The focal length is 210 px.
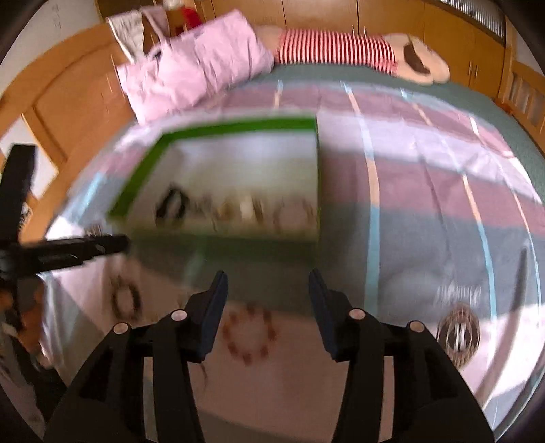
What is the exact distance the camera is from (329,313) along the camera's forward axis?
0.077 metres

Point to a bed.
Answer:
[425,164]

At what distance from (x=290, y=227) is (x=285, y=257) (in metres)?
0.054

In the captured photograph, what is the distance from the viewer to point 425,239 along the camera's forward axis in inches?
8.55

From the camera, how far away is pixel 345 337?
0.065 metres

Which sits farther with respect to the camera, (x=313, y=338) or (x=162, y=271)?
(x=162, y=271)

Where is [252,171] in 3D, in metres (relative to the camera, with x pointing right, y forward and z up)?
(-0.027, 0.330, 0.082)

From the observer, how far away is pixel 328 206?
0.887 ft

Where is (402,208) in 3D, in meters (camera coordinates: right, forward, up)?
(0.186, 0.249, 0.020)

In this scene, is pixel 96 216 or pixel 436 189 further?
pixel 96 216

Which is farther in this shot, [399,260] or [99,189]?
[99,189]

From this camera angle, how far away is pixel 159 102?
50.3cm

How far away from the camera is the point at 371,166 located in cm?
30.0

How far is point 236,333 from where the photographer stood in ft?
0.647

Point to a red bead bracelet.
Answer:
[250,332]

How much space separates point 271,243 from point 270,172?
161 millimetres

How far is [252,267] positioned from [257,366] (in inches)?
4.43

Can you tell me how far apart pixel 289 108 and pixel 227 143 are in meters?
0.209

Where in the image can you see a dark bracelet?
(126, 299)

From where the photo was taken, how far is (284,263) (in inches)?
9.21
